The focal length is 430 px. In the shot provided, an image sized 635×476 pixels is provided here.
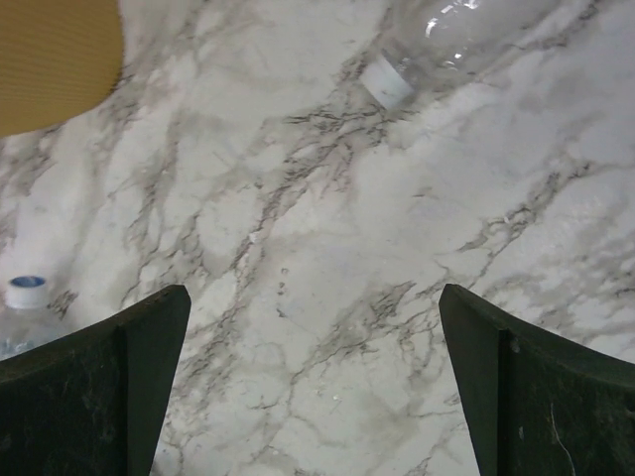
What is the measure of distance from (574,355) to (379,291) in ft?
0.803

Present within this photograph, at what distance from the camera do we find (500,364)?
9.7cm

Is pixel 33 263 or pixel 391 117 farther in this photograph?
pixel 33 263

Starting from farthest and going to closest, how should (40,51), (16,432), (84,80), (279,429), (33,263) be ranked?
1. (33,263)
2. (279,429)
3. (84,80)
4. (40,51)
5. (16,432)

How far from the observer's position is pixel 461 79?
286mm

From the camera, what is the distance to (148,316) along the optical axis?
4.65 inches

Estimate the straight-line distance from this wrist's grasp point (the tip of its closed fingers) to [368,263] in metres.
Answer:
0.181

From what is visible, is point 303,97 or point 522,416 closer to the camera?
point 522,416

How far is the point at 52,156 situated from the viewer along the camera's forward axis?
383 mm

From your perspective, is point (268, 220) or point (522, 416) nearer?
point (522, 416)

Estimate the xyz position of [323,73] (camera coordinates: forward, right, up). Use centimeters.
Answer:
(30.9, 0.5, 11.8)

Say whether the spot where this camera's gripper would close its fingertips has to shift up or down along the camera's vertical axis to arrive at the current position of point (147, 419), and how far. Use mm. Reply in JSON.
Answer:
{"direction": "down", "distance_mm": 30}

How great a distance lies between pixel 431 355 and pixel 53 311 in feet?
1.144

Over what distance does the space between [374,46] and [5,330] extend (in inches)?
14.63

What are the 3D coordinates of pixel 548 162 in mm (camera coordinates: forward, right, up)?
(281, 154, 51)

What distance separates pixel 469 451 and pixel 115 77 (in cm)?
41.0

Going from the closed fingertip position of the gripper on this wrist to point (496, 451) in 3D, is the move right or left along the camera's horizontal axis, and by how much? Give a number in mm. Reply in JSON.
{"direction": "right", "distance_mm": 45}

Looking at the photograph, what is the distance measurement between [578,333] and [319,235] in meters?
0.199

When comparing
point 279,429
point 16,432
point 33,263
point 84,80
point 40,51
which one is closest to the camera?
point 16,432

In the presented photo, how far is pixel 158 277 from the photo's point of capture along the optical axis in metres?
0.377

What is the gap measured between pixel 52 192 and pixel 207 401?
233 millimetres

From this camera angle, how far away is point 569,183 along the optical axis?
280 mm

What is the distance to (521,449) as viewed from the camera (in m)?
0.087

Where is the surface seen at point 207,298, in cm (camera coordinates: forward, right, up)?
(36.8, -9.3, -5.2)

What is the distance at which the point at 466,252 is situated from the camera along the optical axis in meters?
0.305

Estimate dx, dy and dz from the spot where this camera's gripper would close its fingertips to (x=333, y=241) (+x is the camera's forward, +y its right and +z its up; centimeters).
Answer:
(18.1, 1.5, 1.7)

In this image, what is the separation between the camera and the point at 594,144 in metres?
0.272
